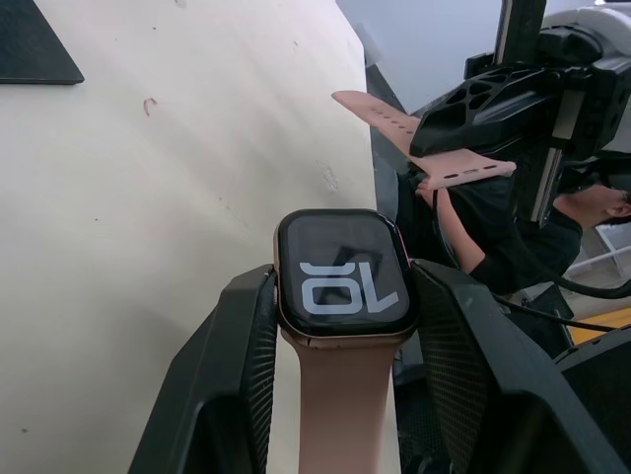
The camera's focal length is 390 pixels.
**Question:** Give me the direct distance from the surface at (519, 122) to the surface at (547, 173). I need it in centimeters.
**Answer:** roughly 4.3 centimeters

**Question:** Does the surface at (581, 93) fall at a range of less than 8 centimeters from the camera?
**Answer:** Nope

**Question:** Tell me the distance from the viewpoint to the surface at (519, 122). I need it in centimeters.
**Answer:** Close to 13.9 centimeters.

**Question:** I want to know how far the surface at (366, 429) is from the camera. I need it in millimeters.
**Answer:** Roughly 96 millimeters.

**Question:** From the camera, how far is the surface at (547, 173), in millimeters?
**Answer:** The surface at (547, 173) sits about 168 millimeters away.

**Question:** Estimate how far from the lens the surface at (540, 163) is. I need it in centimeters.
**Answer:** Depth: 16.6 centimeters.

